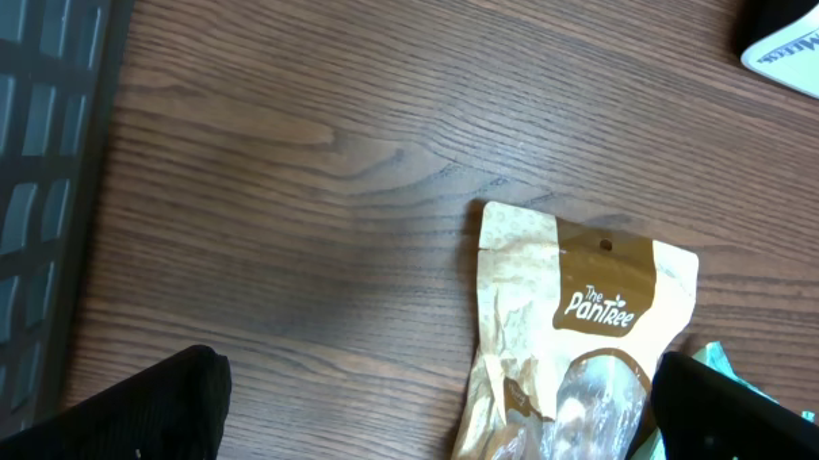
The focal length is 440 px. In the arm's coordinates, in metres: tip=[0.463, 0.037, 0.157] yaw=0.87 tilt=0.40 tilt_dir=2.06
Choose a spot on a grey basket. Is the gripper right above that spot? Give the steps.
Grey basket: at (64, 8)
Spot straight below the gripper: (390, 251)
Offset right in the picture ≈ -0.122 m
Offset up in the picture ≈ 0.103 m
Picture right, in the arm's axes = (cos(yaw), sin(yaw)) = (cos(0.87), sin(0.87)) = (0.645, 0.764)
Picture up, in the arm's axes = (-sin(yaw), cos(yaw)) = (-0.764, 0.645)
Move = offset right × picture right + offset up × picture up = -0.122 × (0.645, 0.764) + 0.103 × (-0.764, 0.645) = (-0.157, -0.027) m
New position = tip + move = (0.463, 0.037) + (-0.157, -0.027) = (0.306, 0.010) m
Length of the move = √((-0.157)² + (-0.027)²) = 0.159 m
Lined up (within 0.02 m)? 0.159 ≥ 0.02, so no
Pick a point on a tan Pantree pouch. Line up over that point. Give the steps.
Tan Pantree pouch: at (588, 288)
Spot straight below the gripper: (390, 251)
Offset right in the picture ≈ 0.104 m
Offset up in the picture ≈ -0.016 m
Picture right, in the arm's axes = (cos(yaw), sin(yaw)) = (cos(0.87), sin(0.87)) = (0.645, 0.764)
Picture up, in the arm's axes = (-sin(yaw), cos(yaw)) = (-0.764, 0.645)
Move = offset right × picture right + offset up × picture up = 0.104 × (0.645, 0.764) + (-0.016) × (-0.764, 0.645) = (0.079, 0.069) m
New position = tip + move = (0.463, 0.037) + (0.079, 0.069) = (0.542, 0.106) m
Length of the move = √(0.079² + 0.069²) = 0.105 m
Lined up to begin with (within 0.02 m)? 0.105 ≥ 0.02, so no
